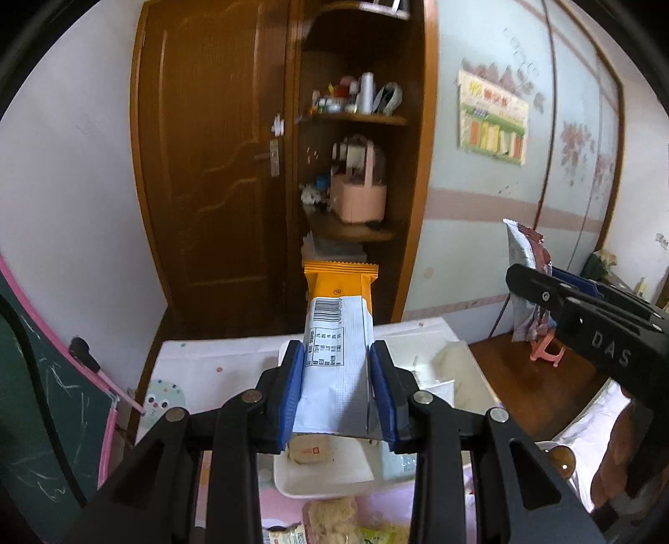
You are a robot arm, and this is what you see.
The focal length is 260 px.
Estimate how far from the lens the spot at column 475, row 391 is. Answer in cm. Approx. 34.7 cm.
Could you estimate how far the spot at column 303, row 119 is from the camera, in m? Approx. 0.947 m.
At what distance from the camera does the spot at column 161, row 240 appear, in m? Approx. 1.275 m.
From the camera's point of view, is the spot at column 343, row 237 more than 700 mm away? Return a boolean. True
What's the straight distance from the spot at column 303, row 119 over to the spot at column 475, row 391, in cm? Approx. 112.9 cm.
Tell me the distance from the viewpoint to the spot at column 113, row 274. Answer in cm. Approx. 87.4 cm.
